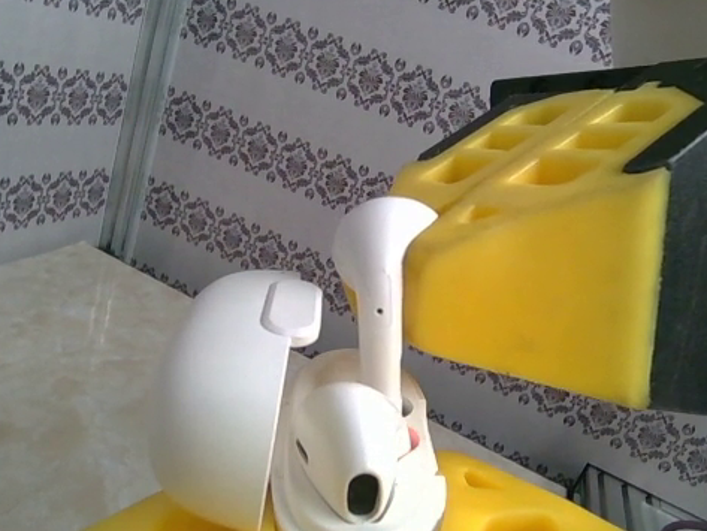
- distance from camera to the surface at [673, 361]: 0.087 metres
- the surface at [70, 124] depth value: 0.732 metres
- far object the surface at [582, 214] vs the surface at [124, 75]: the surface at [124, 75]
